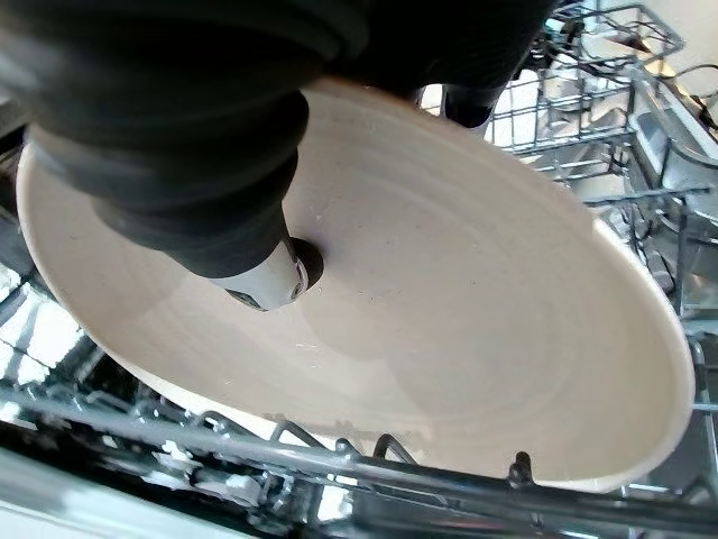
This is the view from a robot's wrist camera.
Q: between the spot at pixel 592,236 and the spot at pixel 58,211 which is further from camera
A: spot at pixel 58,211
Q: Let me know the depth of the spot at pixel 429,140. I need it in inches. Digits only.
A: 2.7
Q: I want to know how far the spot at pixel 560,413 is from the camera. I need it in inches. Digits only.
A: 5.1
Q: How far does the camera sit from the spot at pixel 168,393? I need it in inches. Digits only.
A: 7.9
